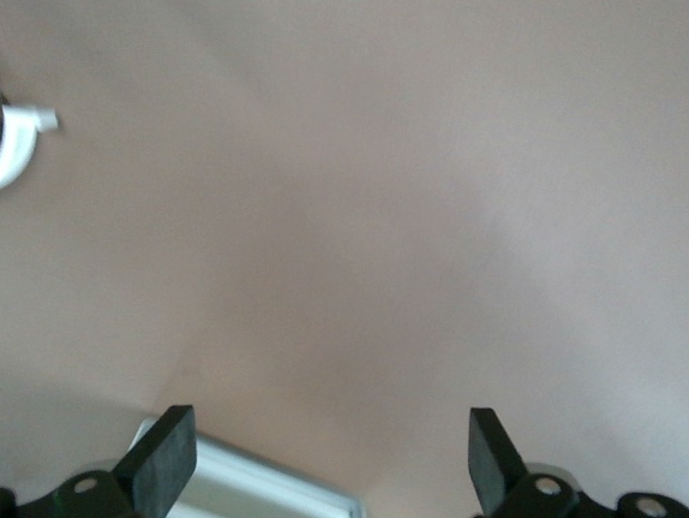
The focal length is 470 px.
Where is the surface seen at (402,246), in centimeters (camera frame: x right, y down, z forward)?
(5.4, -1.1, 43.2)

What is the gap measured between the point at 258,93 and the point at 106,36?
0.120 meters

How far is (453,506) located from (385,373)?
0.776ft

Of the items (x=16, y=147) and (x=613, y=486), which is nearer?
(x=16, y=147)

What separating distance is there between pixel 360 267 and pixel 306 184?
94mm

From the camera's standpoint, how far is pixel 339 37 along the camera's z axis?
35.8 cm

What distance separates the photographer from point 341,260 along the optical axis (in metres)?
0.439

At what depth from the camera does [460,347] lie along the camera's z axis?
48.1 cm

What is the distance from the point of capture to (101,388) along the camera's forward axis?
19.96 inches

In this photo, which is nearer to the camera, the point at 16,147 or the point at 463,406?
the point at 16,147

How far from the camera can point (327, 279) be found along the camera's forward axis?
1.469 feet

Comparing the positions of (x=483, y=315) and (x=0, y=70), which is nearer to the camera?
(x=0, y=70)

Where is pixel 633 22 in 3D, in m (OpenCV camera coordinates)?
(0.223, -0.183, 0.348)

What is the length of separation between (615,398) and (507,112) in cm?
35.2

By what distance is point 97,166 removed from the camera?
40.3 centimetres

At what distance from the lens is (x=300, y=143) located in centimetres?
39.3

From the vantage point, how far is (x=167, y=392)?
20.05 inches
